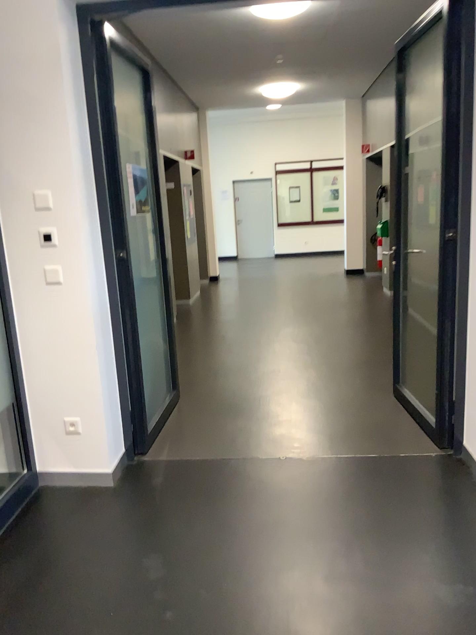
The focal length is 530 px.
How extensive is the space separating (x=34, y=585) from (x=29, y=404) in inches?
37.7

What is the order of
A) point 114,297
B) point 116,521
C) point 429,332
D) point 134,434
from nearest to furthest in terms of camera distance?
point 116,521, point 114,297, point 134,434, point 429,332

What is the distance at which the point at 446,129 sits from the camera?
2.72 m

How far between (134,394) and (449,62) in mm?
2429

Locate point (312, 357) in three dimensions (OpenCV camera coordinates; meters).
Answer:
(0.67, 0.38, 4.85)

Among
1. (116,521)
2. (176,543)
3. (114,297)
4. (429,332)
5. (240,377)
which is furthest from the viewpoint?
(240,377)

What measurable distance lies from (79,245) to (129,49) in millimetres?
1332

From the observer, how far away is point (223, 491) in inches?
107

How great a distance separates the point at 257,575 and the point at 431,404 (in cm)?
168

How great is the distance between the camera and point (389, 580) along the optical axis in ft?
6.62

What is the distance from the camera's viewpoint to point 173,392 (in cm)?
405

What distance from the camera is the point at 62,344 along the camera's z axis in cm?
271

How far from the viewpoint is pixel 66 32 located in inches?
96.7

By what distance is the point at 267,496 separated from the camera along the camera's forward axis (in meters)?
2.64

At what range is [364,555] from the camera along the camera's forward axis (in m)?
2.16

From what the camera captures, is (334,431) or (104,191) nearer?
(104,191)

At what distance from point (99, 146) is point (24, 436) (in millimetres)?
1586

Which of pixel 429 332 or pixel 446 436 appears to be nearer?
pixel 446 436

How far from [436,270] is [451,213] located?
428 mm

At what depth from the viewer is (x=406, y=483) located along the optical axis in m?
2.67

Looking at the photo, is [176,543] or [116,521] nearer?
[176,543]

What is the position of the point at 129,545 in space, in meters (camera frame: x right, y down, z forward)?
(-0.48, 1.01, 2.32)

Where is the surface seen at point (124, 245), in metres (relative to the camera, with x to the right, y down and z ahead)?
(-0.63, -0.38, 2.91)
